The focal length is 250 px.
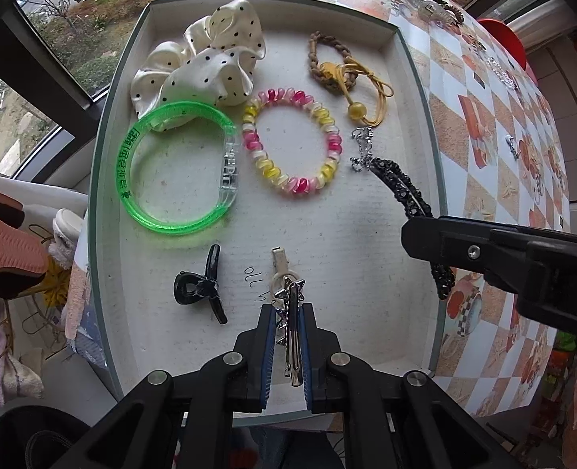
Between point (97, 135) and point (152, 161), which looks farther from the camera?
point (152, 161)

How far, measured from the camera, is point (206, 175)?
0.14 m

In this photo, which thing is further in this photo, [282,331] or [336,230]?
[336,230]

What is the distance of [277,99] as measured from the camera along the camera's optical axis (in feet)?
0.48

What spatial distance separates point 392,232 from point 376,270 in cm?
3.0

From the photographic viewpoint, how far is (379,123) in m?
0.17

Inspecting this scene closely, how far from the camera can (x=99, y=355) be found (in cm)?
12.2

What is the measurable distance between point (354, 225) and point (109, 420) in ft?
0.53

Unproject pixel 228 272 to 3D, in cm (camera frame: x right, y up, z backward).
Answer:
(-3.5, -2.2, -13.9)

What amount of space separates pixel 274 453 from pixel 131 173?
33.3 centimetres

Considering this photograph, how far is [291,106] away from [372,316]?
0.510 ft

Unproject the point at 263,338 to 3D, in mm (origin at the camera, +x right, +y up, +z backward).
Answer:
(-10, -40, -89)

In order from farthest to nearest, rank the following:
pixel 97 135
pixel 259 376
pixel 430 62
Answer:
pixel 430 62, pixel 97 135, pixel 259 376

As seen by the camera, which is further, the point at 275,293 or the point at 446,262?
the point at 275,293

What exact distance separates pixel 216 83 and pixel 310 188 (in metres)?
0.08

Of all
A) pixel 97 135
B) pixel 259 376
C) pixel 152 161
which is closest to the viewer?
pixel 259 376

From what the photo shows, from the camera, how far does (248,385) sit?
66mm

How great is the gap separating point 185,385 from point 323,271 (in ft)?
0.35

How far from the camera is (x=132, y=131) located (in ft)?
0.36

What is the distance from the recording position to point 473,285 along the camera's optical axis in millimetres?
189

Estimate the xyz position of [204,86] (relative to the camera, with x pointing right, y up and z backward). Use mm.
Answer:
(-44, 80, -109)

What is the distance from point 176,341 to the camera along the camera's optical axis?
0.430 feet

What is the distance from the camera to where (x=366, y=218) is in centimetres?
16.0
